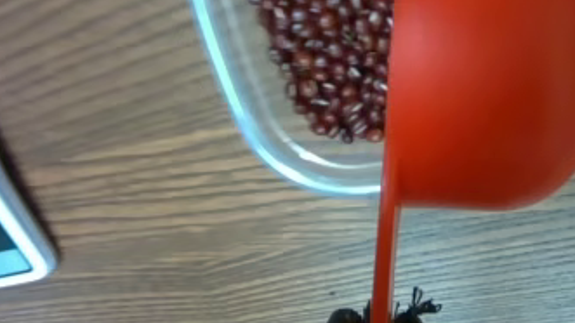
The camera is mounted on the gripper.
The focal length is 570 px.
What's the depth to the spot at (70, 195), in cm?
34.2
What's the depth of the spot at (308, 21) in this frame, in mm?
207
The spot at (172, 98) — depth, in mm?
294
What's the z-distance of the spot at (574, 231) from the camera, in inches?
9.7
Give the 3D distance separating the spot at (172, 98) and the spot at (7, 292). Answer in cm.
18.8
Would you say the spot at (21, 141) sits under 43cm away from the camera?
yes
